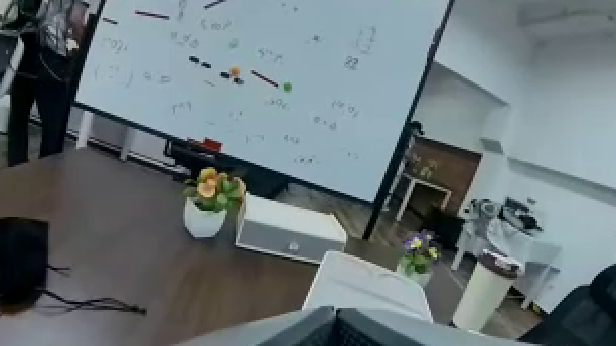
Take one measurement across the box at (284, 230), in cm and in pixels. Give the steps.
Actual size ≈ 24.5 cm
Edges: (237, 219), (345, 246)
Size in the image = √((345 − 237)² + (246 − 219)²) = 111 px
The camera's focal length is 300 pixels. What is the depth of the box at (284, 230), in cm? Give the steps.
Depth = focal length × actual size ÷ size in the image = 300 × 24.5 ÷ 111 = 66.2 cm
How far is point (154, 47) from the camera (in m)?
0.899
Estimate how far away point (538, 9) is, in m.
3.125
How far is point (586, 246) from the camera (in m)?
2.338
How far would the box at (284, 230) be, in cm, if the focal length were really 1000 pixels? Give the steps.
Depth = focal length × actual size ÷ size in the image = 1000 × 24.5 ÷ 111 = 220.7 cm
